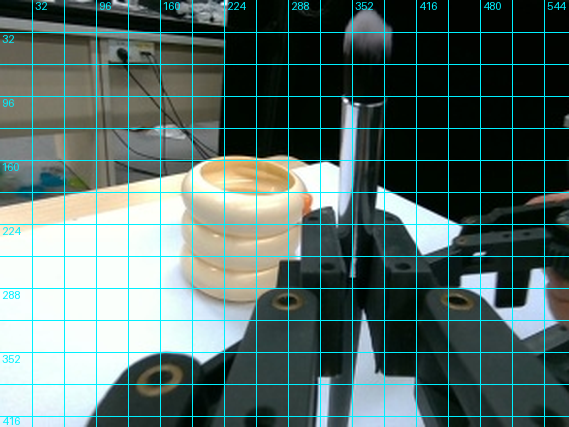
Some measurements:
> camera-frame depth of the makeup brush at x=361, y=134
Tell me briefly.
It's about 7.9 centimetres away.
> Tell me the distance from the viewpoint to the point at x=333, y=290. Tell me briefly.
Around 7.7 centimetres.
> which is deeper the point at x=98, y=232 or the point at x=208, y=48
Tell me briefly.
The point at x=208, y=48 is farther.
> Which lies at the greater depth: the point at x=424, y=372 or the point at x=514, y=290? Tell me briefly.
The point at x=514, y=290, I'd say.
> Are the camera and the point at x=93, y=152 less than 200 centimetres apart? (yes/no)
Yes
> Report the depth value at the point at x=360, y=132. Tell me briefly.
It's 7.9 centimetres away.
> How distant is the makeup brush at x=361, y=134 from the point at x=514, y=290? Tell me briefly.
Just about 18.8 centimetres.
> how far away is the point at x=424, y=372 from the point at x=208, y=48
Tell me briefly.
About 186.4 centimetres apart.
